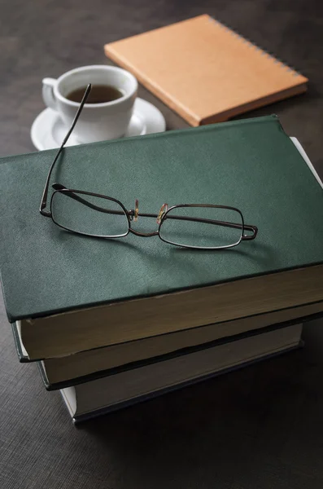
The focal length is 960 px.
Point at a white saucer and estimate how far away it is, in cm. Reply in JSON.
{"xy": [56, 128], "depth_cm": 92.4}
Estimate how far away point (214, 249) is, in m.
0.647
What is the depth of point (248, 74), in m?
0.993
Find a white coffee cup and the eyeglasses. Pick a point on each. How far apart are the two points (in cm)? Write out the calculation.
White coffee cup: at (93, 112), depth: about 85.1 cm
Eyeglasses: at (122, 220), depth: about 66.7 cm
Difference in the image plane: about 10.6 cm
Depth difference = 85.1 - 66.7 = 18.4 cm
Straight-line distance = sqrt(difference in the image plane^2 + depth difference^2) = sqrt(10.6^2 + 18.4^2) = 21.2 cm
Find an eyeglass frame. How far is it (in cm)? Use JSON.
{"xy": [135, 213], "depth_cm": 65.9}
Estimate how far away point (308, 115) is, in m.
0.967
